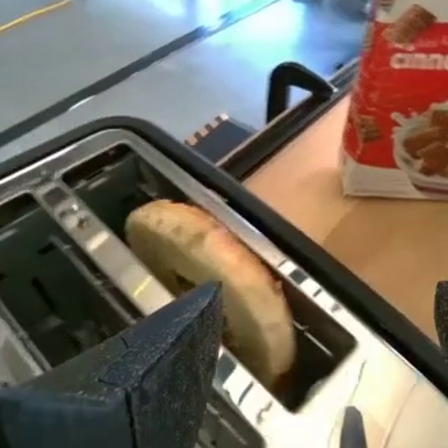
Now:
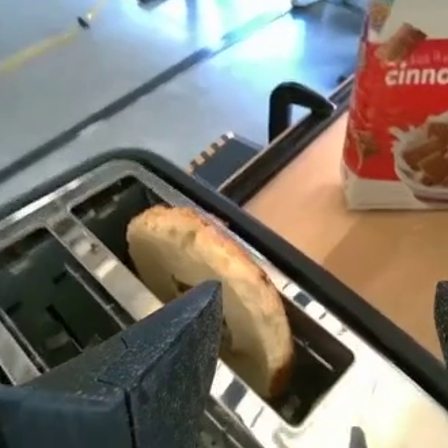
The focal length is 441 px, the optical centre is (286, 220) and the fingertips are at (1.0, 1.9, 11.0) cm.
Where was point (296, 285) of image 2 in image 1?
[293, 263]
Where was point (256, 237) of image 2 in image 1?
[256, 216]
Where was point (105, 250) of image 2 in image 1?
[96, 223]
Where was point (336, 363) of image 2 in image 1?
[335, 348]
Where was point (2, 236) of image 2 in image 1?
out of view
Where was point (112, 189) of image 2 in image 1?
[103, 158]
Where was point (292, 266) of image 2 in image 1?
[291, 246]
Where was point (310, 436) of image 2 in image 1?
[307, 422]
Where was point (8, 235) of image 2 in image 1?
out of view
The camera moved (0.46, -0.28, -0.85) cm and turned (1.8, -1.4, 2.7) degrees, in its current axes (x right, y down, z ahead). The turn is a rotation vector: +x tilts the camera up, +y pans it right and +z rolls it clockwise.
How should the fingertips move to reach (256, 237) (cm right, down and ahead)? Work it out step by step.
Same point in image 1: (256, 216)
Lens distortion: small, but there's too little parallax to triangulate reliably
Estimated depth ≈ 19.2 cm
Right of the camera = (x - centre x) · depth / focal length = (256 - 286) · 19.2 / 441 = -1.3 cm
Down from the camera = (y - centre y) · depth / focal length = (237 - 220) · 19.2 / 441 = 0.7 cm
From the fingertips = (right, down, depth) - fingertips = (-1.3, 0.7, 19.2) - (1.0, 1.9, 11.0) = (-2.3, -1.2, 8.2) cm
Would the fingertips close on that exact spot? no
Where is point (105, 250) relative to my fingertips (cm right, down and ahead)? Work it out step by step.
Same point in image 1: (96, 223)
Lens distortion: small
Without the rotation = (96, 223) rotated by (-1.8, 1.4, -2.7) degrees = (109, 245)
Parallax in y = 245 - 250 = -5 px, too small to triangulate
Estimated depth ≈ 19.0 cm
Right of the camera = (x - centre x) · depth / focal length = (105 - 286) · 19.0 / 441 = -7.8 cm
Down from the camera = (y - centre y) · depth / focal length = (250 - 220) · 19.0 / 441 = 1.3 cm
From the fingertips = (right, down, depth) - fingertips = (-7.8, 1.3, 19.0) - (1.0, 1.9, 11.0) = (-8.8, -0.6, 8.0) cm
Would the fingertips close on that exact spot? no
